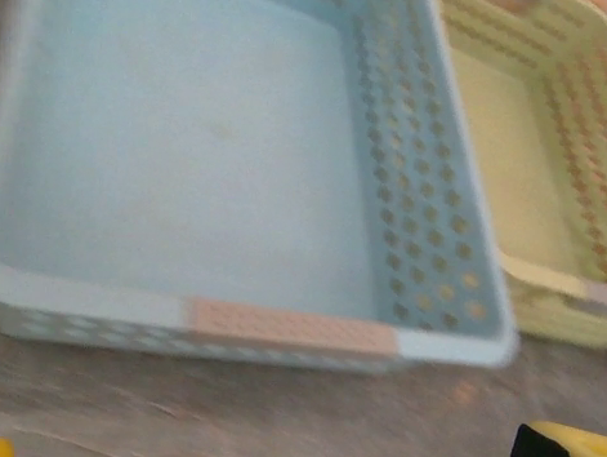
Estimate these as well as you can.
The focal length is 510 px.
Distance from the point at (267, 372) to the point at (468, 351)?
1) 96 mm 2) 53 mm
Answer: 1)
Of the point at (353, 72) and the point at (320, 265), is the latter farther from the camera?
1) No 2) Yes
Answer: 1)
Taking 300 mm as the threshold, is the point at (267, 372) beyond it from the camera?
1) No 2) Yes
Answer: 1)
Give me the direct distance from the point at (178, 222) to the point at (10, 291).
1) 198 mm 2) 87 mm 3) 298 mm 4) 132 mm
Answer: 4)
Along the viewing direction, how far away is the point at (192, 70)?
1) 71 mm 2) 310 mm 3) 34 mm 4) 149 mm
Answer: 2)
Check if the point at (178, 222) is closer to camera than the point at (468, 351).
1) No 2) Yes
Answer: 1)
